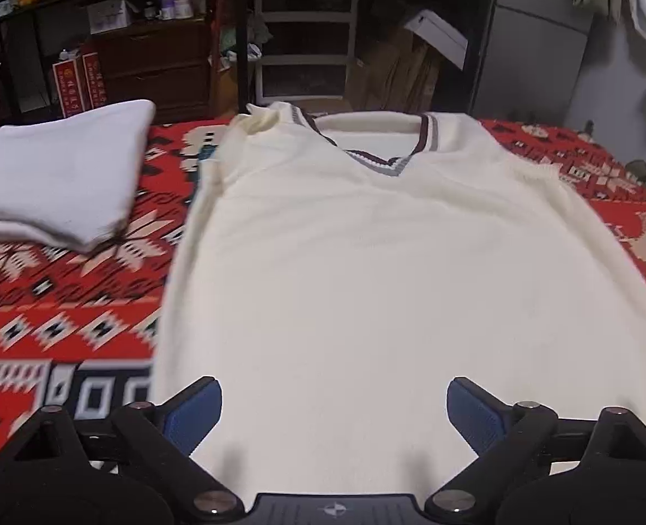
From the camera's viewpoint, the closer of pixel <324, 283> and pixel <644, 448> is pixel <644, 448>.
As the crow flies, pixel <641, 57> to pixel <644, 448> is 189 centimetres.
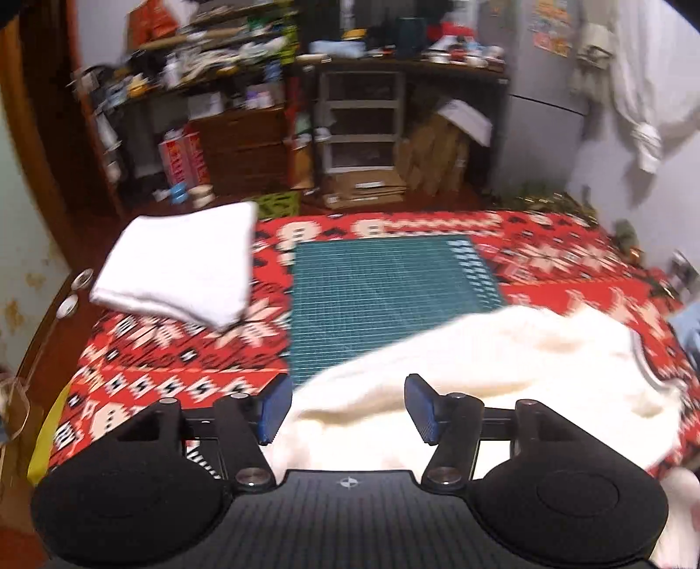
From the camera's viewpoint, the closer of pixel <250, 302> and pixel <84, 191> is pixel <250, 302>.
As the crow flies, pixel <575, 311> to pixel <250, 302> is 48 centimetres.
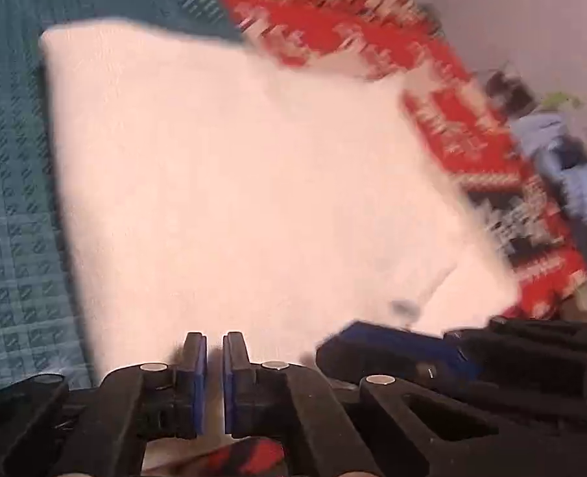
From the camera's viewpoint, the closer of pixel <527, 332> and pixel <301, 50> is pixel <527, 332>.
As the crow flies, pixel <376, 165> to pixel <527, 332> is 16 centimetres.
